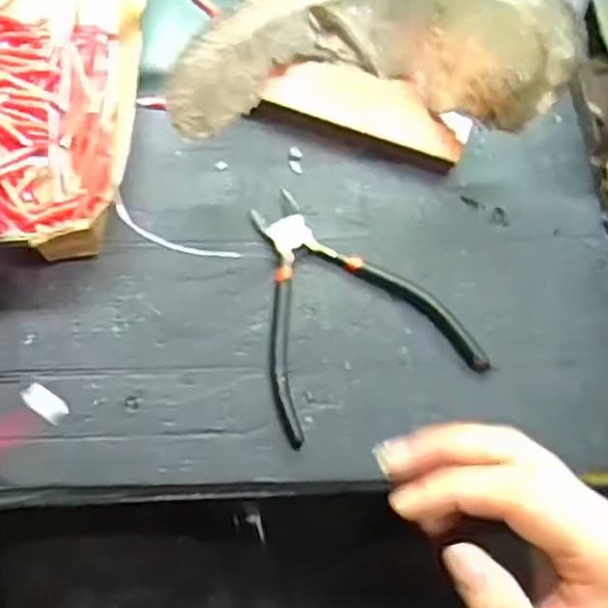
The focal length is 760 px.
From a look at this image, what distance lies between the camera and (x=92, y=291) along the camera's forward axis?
462 mm

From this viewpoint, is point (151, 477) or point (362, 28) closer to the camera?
point (151, 477)

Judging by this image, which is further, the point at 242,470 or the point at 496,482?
the point at 242,470

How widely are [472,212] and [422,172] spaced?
0.043 m

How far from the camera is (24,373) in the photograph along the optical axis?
442mm

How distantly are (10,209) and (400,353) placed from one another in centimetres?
25.1

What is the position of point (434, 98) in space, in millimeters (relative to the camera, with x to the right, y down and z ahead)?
(84, -132, 486)

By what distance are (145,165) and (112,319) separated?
103 millimetres

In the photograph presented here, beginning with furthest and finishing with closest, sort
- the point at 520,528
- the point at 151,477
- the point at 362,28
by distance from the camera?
the point at 362,28, the point at 151,477, the point at 520,528

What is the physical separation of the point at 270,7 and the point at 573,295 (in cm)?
27.7

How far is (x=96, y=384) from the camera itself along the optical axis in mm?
446

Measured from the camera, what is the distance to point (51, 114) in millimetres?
456

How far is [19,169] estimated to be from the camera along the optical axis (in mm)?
451

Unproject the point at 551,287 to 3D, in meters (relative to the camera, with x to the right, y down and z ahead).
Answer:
(0.156, -0.011, 0.490)

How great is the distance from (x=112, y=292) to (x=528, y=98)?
0.893 ft

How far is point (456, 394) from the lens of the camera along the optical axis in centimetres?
46.7

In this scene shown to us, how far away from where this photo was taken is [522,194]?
501 mm

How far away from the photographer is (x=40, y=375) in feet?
1.460

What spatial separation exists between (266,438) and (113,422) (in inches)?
3.55

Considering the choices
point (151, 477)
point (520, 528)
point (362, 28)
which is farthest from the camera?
point (362, 28)

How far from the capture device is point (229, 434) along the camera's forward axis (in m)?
0.447

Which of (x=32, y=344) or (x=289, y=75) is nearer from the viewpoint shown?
(x=32, y=344)

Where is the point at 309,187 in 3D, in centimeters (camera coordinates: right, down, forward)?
(0.4, -7.6, 49.0)
